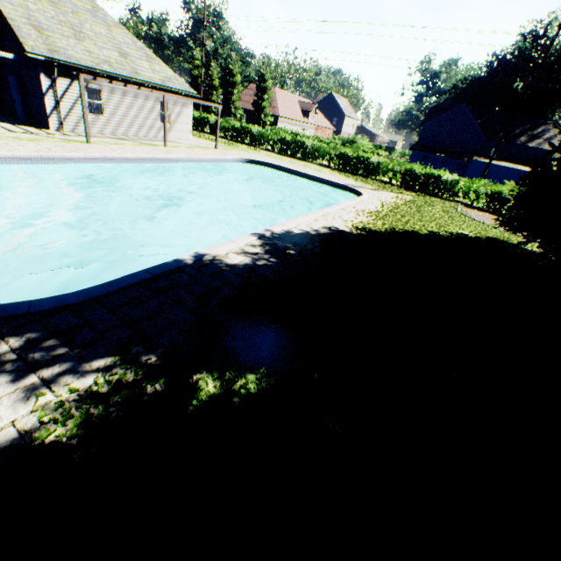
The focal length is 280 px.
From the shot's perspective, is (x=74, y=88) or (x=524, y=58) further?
(x=524, y=58)

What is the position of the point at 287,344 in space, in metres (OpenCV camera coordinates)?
(0.12, 0.99, 4.37)

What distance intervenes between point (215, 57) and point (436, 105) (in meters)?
42.1

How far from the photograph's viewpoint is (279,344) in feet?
14.0

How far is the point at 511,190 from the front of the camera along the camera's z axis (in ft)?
40.4

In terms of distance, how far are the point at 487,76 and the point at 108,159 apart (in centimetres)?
7301

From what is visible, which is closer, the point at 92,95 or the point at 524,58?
the point at 92,95

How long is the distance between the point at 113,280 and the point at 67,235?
303 inches

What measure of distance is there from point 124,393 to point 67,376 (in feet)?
2.51

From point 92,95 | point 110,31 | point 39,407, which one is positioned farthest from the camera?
point 110,31

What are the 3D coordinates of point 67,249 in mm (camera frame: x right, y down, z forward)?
(-7258, -1063, 9578)

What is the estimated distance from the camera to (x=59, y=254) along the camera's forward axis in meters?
9.16

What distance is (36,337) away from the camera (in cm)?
361

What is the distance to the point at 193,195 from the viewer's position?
60.6ft

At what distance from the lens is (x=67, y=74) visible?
50.4 ft

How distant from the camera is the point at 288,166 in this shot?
72.3 feet

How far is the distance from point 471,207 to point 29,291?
26542 mm

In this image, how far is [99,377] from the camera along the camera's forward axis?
10.6ft

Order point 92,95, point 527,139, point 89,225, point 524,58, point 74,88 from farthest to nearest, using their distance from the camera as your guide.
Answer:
point 524,58
point 527,139
point 92,95
point 74,88
point 89,225

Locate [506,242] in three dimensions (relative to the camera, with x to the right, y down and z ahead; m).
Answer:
(10.61, -1.79, 13.19)

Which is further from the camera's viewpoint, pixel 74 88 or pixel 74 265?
pixel 74 88

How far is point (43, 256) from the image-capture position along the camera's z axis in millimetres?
8695

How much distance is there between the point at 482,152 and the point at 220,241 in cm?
5533
